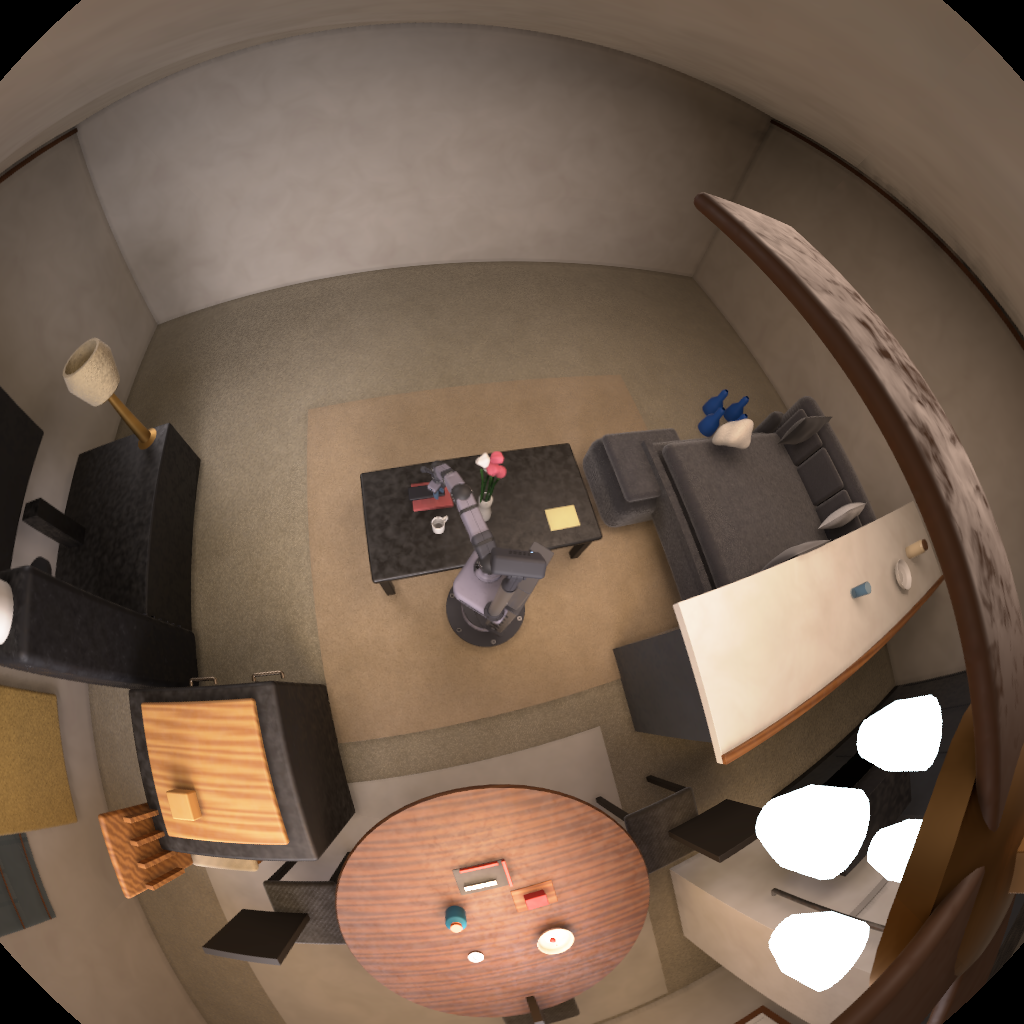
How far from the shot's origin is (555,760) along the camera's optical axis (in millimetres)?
2073

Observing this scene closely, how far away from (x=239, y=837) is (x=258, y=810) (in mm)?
192

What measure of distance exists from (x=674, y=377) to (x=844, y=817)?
3953 mm

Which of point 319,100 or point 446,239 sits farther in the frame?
point 446,239

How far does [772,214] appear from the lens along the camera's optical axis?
3017 millimetres

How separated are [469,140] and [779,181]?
3.40 meters

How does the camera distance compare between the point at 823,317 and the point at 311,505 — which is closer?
the point at 823,317

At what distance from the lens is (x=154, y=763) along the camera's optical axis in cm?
103.1

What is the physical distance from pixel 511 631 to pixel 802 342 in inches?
164.76

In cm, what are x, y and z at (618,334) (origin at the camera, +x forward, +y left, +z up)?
(372.6, -108.0, 180.1)

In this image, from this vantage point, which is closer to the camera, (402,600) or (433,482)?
(433,482)

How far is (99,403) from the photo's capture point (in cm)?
140.2

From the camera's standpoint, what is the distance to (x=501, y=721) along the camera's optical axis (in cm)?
214.5

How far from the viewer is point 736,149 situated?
275.6 centimetres

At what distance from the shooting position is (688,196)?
11.248 ft

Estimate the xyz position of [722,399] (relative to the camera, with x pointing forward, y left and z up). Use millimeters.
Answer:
(3252, -1927, 1030)

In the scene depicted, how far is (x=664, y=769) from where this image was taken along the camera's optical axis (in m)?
2.11

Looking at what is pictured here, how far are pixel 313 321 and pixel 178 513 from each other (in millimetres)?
2204

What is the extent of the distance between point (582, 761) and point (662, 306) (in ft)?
15.26

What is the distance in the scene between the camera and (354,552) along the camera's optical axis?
2423 mm

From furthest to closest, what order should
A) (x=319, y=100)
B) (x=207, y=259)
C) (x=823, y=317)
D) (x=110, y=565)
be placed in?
(x=207, y=259), (x=319, y=100), (x=110, y=565), (x=823, y=317)

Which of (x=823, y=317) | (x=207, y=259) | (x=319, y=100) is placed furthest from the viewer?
(x=207, y=259)

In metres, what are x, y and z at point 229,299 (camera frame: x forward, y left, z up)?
(3.277, 3.145, 2.366)
